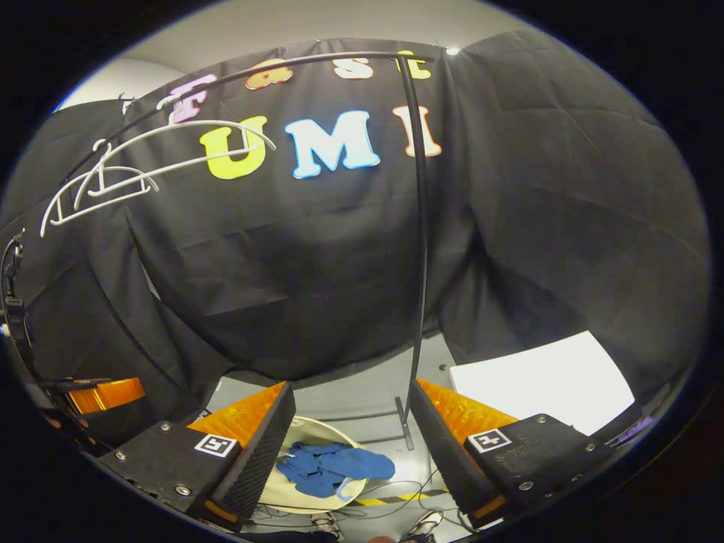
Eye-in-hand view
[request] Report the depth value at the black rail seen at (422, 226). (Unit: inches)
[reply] 16.6 inches
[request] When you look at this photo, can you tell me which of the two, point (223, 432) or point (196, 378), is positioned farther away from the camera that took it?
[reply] Point (196, 378)
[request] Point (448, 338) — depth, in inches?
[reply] 50.0 inches
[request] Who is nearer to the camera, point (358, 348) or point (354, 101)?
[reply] Point (354, 101)
